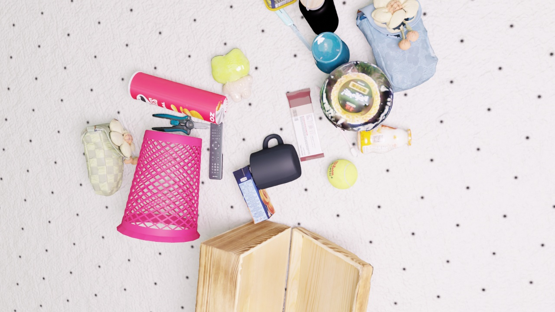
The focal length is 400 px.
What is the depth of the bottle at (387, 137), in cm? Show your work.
Edges: (357, 145), (411, 131)
Real span across the line of sight ≈ 11.6 cm
Span in the image = √((411 − 357)² + (145 − 131)²) = 56 px
Depth = focal length × real span / span in the image = 400 × 11.6 / 56 = 82.9 cm
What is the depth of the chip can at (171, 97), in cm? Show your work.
Edges: (128, 83), (226, 111)
Real span across the line of sight ≈ 23.5 cm
Span in the image = √((226 − 128)² + (111 − 83)²) = 102 px
Depth = focal length × real span / span in the image = 400 × 23.5 / 102 = 92.2 cm
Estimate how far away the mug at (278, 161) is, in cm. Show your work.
Edges: (266, 136), (281, 184)
Real span across the line of sight ≈ 11.3 cm
Span in the image = √((281 − 266)² + (184 − 136)²) = 50 px
Depth = focal length × real span / span in the image = 400 × 11.3 / 50 = 90.4 cm
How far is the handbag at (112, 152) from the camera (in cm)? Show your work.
Edges: (97, 124), (113, 194)
Real span across the line of sight ≈ 17.3 cm
Span in the image = √((113 − 97)² + (194 − 124)²) = 72 px
Depth = focal length × real span / span in the image = 400 × 17.3 / 72 = 96.1 cm
